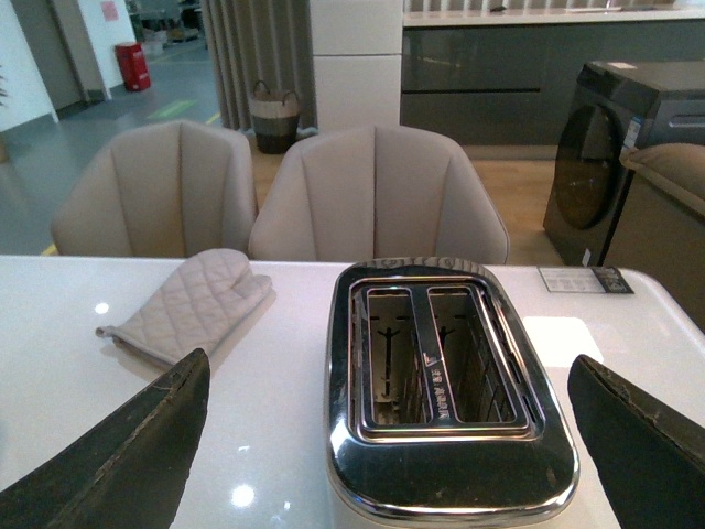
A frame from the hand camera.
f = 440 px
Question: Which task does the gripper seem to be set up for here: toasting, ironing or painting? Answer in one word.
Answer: Toasting

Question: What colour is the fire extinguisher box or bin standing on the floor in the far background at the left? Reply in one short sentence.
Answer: It is red.

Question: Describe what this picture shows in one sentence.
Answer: Two dark gripper fingers frame a shiny two-slot toaster on a white table, with an oven mitt beside it, two padded chairs behind and a dark front-loading washing machine in the background.

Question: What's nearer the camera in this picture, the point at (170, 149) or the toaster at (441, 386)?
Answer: The toaster at (441, 386).

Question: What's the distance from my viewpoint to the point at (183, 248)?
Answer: Approx. 105.9cm.

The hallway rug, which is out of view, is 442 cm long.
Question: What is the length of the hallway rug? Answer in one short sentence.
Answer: The hallway rug is 442 cm long.

